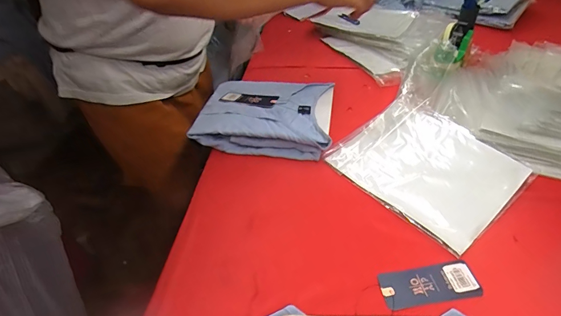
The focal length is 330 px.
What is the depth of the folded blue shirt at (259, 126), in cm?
66.9
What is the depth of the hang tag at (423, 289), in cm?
42.1
